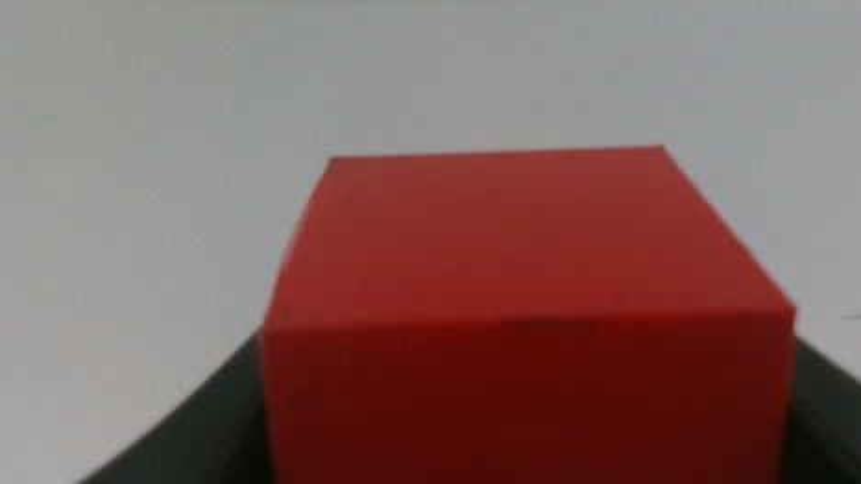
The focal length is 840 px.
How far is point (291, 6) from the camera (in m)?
0.188
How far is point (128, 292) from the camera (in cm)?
20.4
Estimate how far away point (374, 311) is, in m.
0.075
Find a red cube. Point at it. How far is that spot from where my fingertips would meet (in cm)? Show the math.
Where the fingertips would meet: pixel (498, 369), depth ≈ 11.9 cm
Red cube: pixel (527, 329), depth ≈ 7.3 cm
Forward = object depth - fingertip depth = 7.3 - 11.9 = -4.6 cm
Right of the fingertips ≈ 0.1 cm
Down from the fingertips ≈ -1.6 cm
Total distance = √(forward² + right² + down²) = √((-4.6)² + 0.1² + (-1.6)²) = 4.9 cm
